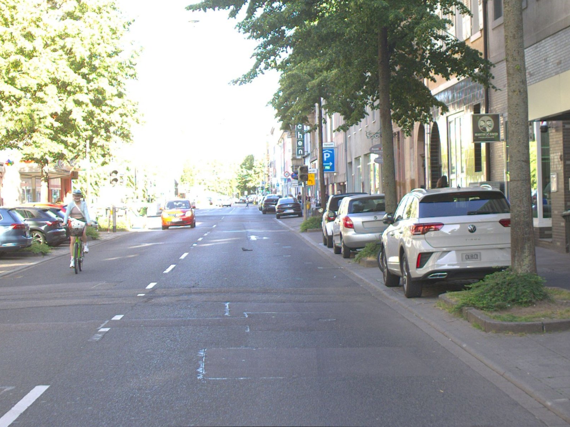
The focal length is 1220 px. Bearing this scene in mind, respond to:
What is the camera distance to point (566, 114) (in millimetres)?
21455

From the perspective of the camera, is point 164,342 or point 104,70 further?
point 104,70

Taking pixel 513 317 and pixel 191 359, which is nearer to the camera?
pixel 191 359

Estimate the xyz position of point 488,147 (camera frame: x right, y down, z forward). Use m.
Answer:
(5.63, -1.80, 33.78)

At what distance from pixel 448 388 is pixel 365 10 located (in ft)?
52.9

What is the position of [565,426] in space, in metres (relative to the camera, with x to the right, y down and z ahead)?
(1.84, 1.39, 8.03)

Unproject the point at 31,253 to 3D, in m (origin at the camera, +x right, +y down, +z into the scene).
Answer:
(-7.09, 1.10, 33.99)

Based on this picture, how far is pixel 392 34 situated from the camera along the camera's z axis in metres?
26.3

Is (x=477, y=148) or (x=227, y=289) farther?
(x=477, y=148)

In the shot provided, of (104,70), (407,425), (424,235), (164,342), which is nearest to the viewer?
(407,425)

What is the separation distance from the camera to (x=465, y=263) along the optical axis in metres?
16.7

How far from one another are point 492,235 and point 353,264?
9703 millimetres

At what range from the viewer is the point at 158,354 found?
37.6 ft

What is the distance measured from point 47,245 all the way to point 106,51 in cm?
1225

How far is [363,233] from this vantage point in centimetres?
2905

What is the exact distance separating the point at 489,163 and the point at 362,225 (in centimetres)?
627

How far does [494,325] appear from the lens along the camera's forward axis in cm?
1280

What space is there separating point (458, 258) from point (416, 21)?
8.92 m

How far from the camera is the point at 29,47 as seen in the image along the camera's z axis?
35059 mm

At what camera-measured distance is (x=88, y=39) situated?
145 feet

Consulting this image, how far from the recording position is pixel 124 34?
153 ft

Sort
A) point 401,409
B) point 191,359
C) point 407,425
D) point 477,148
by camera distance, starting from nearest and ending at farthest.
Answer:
point 407,425 → point 401,409 → point 191,359 → point 477,148

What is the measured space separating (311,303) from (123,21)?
31221mm
